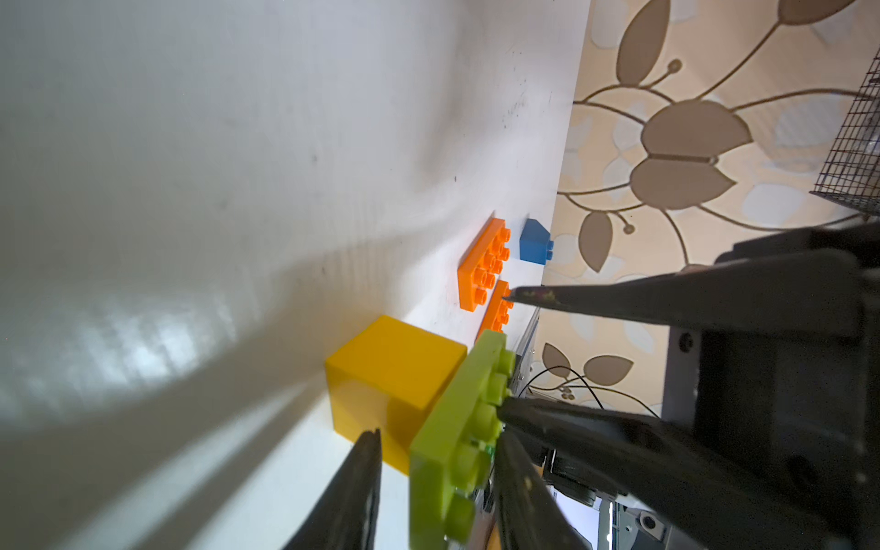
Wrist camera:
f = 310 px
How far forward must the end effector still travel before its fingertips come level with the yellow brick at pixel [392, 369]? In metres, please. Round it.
0.01 m ahead.

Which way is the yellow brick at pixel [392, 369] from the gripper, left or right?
Left for the yellow brick at pixel [392, 369].

